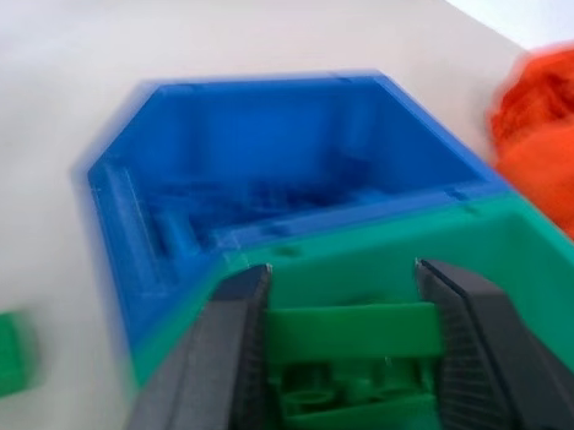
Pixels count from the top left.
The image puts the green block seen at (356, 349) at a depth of 3.3 inches.
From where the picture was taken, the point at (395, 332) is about 3.3 inches away.
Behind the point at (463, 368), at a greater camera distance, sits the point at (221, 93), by 7.0 inches.
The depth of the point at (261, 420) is 2.9 inches.
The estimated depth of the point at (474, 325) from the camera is 2.7 inches.
